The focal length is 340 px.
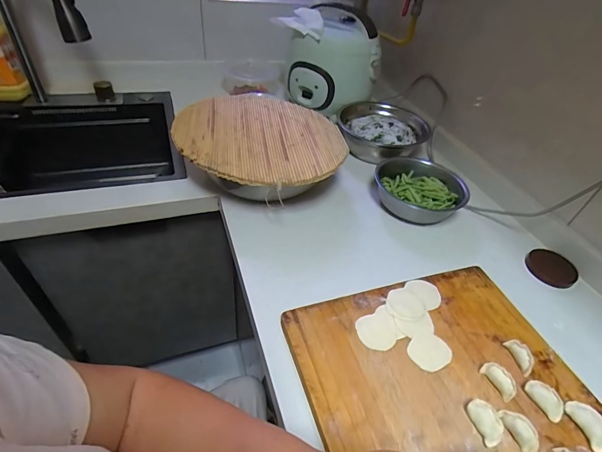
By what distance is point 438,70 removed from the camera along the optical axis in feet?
3.294

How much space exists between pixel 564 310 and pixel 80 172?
1.206 m

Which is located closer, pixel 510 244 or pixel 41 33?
pixel 510 244

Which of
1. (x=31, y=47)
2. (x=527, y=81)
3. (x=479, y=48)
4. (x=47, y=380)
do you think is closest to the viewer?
(x=47, y=380)

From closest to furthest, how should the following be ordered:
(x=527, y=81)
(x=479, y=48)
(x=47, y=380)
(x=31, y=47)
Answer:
(x=47, y=380)
(x=31, y=47)
(x=479, y=48)
(x=527, y=81)

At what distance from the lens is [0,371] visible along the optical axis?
8.69 inches

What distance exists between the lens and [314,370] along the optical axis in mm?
425

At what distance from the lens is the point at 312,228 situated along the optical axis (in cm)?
66.1

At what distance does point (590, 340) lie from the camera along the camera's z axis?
53.9 centimetres

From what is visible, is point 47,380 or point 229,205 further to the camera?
point 229,205

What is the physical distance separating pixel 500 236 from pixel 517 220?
0.071 meters

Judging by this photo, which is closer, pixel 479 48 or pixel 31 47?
pixel 31 47

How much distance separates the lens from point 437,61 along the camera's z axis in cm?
98.0

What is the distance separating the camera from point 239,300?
1001 mm

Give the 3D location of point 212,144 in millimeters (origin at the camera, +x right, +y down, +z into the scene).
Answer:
(-165, -151, 632)

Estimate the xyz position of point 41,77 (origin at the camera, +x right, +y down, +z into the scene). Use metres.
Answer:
(-0.645, -0.369, 0.844)

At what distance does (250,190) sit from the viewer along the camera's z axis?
25.12 inches

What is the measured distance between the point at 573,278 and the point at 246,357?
40.39 inches

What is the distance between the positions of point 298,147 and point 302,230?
16.0 centimetres

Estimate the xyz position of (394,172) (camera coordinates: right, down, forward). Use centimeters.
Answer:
(20.6, -11.8, 74.9)

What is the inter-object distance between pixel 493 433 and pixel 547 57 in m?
1.138

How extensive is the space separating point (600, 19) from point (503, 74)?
267 millimetres

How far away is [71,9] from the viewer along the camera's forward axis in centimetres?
64.9
